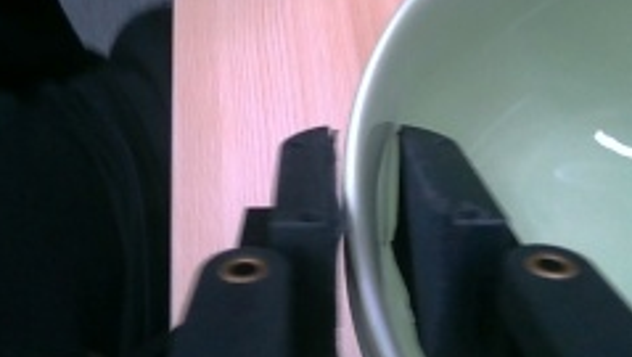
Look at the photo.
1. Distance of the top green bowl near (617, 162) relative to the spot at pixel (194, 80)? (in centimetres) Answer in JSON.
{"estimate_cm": 16.8}
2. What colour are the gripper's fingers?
black
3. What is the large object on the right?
a green bowl
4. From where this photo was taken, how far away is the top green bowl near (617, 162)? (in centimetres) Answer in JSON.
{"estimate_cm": 16.0}
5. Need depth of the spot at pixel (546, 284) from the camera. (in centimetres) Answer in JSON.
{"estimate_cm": 6.5}
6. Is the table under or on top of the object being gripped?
under
